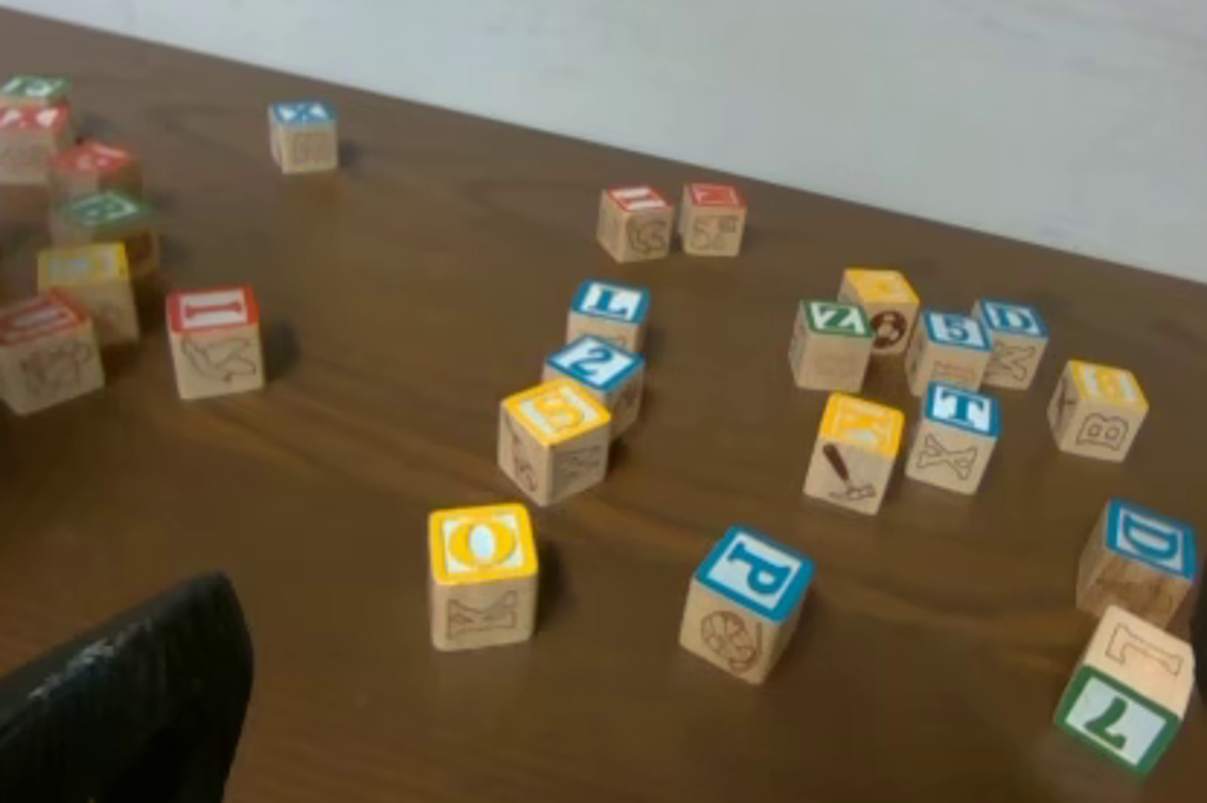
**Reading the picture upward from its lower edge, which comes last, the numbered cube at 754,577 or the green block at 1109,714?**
the numbered cube

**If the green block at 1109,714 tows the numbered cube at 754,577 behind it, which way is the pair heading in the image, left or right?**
right

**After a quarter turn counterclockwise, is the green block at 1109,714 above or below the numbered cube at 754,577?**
above

